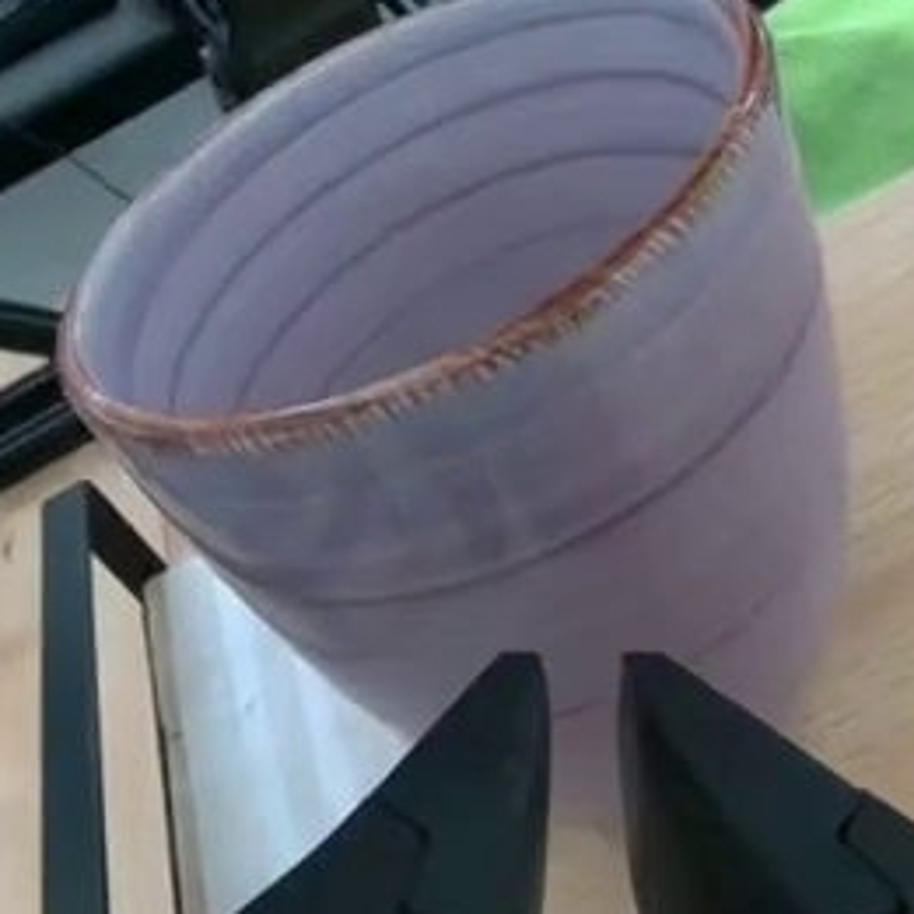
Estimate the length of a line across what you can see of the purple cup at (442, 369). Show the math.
True size: about 8.8 cm
Edges: (85, 416), (828, 320)
Size in pixels = sqrt((828 - 85)^2 + (416 - 320)^2) = 749 px
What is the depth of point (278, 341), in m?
0.175
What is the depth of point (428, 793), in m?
0.075
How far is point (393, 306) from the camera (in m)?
0.185
